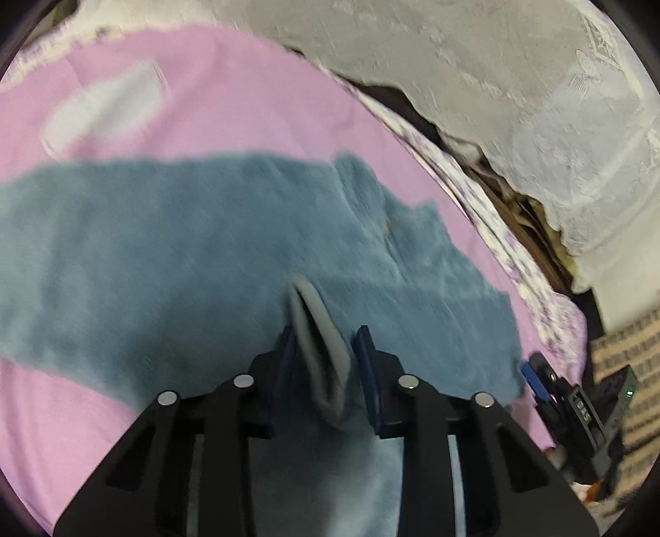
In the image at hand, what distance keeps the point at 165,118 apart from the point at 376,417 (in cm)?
25.1

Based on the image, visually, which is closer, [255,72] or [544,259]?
[255,72]

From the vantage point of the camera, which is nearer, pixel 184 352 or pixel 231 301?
pixel 184 352

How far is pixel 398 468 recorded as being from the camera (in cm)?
12.0

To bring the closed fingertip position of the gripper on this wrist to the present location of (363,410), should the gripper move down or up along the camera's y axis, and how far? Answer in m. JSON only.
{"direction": "down", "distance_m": 0.039}

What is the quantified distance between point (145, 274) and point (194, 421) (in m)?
0.068

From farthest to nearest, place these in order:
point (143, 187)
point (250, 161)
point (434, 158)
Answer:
point (434, 158)
point (250, 161)
point (143, 187)

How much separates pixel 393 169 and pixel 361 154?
4.9 centimetres

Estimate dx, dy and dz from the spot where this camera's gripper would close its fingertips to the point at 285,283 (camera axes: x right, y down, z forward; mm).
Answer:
(-22, -29, 6)

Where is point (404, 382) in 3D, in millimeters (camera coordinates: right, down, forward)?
(27, 38, 79)

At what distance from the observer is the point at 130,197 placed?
4.01 inches

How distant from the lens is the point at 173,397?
6.5 cm

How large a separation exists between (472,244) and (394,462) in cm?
31.2

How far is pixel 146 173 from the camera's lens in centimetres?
11.2

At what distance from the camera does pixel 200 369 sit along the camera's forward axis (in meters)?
0.093

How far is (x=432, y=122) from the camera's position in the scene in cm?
45.2

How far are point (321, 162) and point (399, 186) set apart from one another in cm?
14.1

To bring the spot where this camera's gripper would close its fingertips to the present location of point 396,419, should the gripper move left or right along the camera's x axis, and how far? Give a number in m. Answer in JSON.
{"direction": "right", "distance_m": 0.021}

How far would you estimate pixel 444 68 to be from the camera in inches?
13.60

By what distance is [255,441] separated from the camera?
0.095 m

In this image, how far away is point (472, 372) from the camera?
0.198 metres

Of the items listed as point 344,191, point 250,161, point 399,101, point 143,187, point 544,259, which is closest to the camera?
point 143,187

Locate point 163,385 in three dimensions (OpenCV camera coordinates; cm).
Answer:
(-6.7, 4.6, 8.1)

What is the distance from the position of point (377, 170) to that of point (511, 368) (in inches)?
11.31

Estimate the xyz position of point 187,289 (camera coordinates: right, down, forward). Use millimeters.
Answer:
(-63, 8, 103)

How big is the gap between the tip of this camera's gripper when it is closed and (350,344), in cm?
1.6

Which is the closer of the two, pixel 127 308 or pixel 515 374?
pixel 127 308
